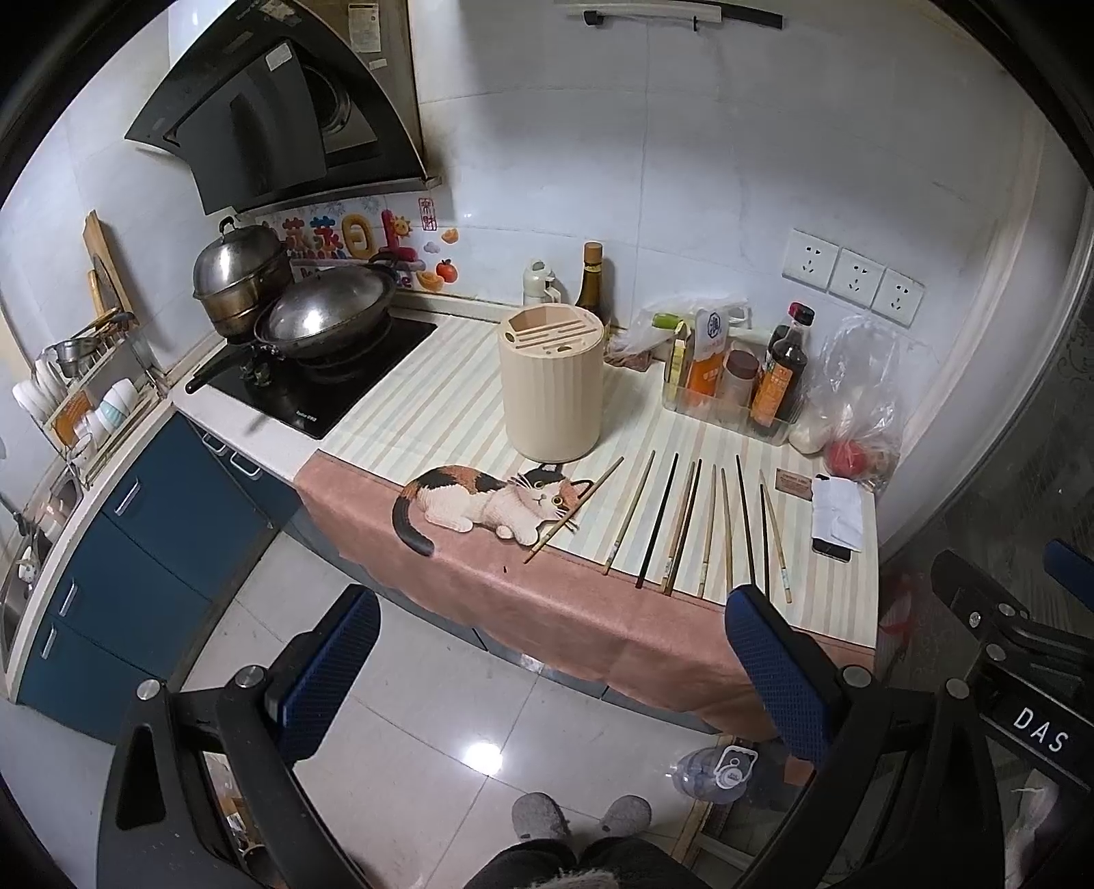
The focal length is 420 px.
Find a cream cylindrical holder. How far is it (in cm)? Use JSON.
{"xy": [552, 347], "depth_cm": 51.8}
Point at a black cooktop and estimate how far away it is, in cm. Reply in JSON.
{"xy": [264, 381], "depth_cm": 80.8}
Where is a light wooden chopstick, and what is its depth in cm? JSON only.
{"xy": [613, 467], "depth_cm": 64.1}
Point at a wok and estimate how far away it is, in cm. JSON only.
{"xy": [332, 310], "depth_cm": 71.9}
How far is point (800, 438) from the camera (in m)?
0.620
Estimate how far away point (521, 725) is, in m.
1.023
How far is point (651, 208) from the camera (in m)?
0.600
